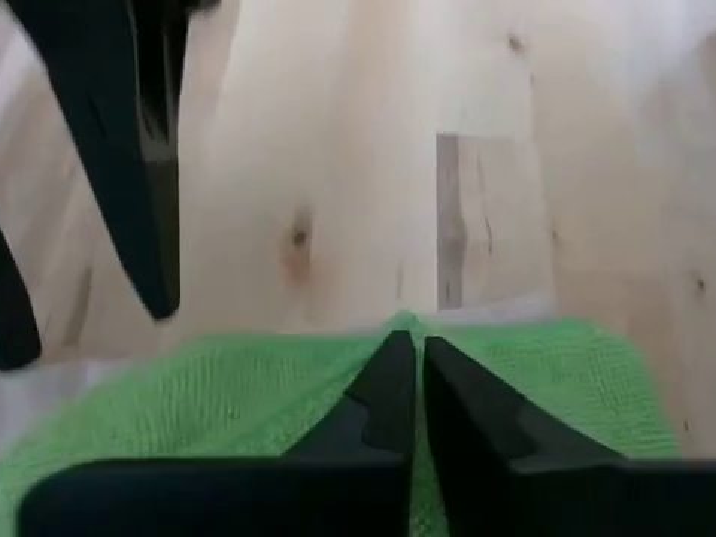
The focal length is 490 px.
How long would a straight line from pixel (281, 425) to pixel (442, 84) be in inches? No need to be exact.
6
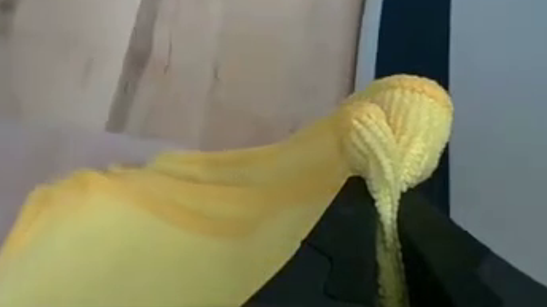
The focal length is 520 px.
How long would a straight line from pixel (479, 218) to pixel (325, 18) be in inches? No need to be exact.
7
